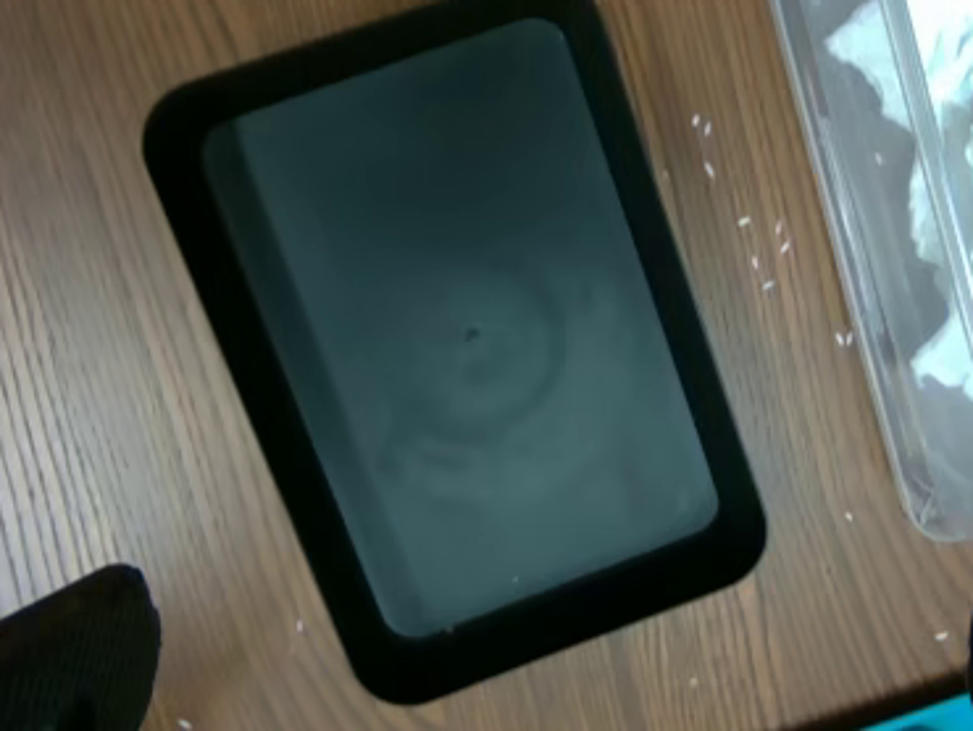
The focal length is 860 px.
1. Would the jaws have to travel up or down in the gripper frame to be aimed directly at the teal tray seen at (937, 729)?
down
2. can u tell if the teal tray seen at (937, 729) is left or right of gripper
right
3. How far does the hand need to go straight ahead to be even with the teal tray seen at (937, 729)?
22.3 cm
